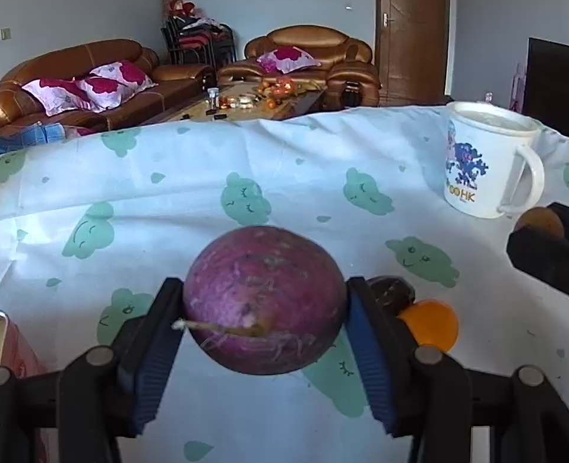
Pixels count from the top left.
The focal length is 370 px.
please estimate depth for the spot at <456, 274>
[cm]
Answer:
25.2
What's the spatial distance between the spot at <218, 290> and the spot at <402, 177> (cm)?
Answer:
32.2
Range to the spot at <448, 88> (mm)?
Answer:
3758
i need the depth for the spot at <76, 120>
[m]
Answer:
1.742
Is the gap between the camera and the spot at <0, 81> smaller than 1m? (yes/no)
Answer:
No.
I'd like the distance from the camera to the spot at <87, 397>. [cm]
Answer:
6.3
